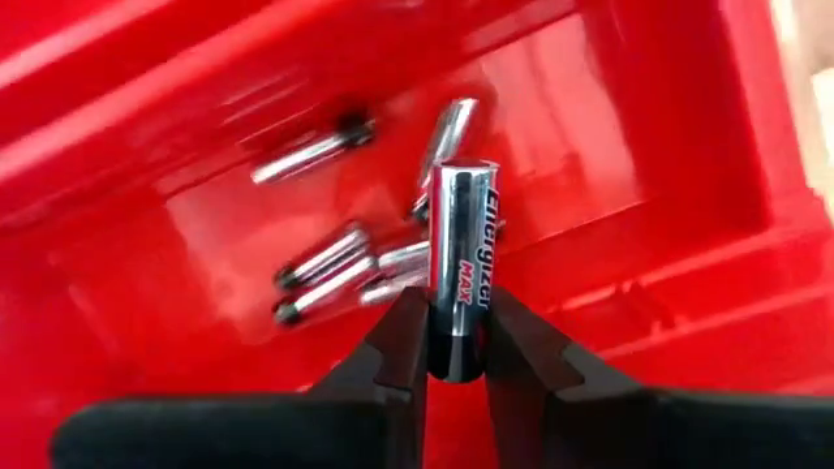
How far back from the lens is the small silvery cylindrical battery at (x=464, y=194) (cm)? -> 8.5 centimetres
Give the true size of the small silvery cylindrical battery at (x=464, y=194) along its longest axis. (Unit: cm) -> 4.7 centimetres
Grasp planning: width of the small silvery cylindrical battery at (x=464, y=194) (cm)? -> 1.3 centimetres
